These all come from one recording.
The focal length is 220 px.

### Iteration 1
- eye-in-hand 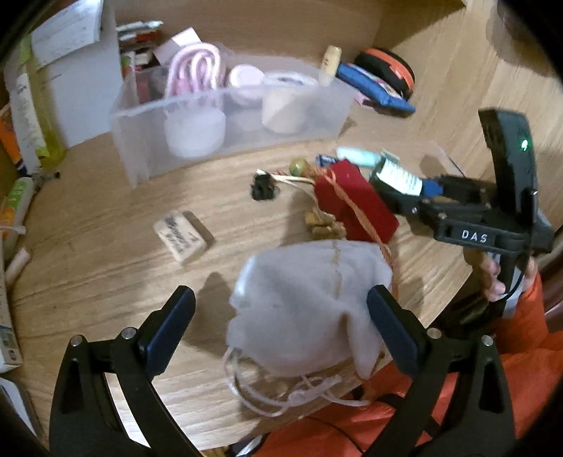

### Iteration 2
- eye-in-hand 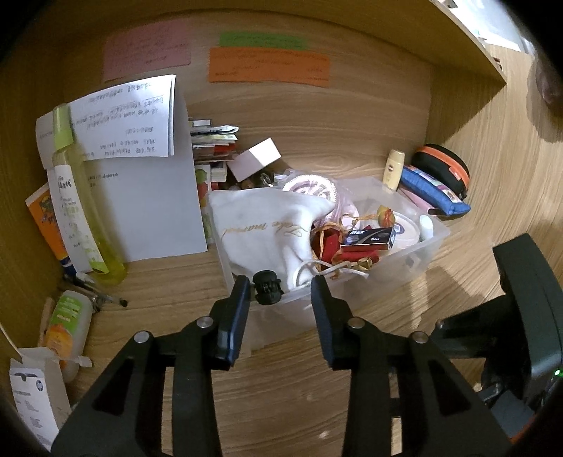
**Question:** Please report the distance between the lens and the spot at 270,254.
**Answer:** 0.145 metres

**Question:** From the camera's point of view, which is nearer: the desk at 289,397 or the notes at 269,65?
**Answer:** the desk

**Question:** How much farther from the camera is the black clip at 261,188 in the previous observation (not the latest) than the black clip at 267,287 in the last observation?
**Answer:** 0.048 metres

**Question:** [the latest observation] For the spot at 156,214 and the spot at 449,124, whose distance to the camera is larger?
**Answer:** the spot at 449,124

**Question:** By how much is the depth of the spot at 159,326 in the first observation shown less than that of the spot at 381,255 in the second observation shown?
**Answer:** 0.105 metres

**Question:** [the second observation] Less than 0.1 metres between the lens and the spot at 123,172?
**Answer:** no

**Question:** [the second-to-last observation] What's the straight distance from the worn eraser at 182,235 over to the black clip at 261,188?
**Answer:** 0.073 metres

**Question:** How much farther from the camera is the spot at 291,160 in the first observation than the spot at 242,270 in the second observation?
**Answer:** 0.071 metres

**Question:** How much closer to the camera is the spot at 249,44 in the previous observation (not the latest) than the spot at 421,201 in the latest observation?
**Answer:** 0.088 metres

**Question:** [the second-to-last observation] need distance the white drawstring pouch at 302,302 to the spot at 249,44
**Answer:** 0.451 metres

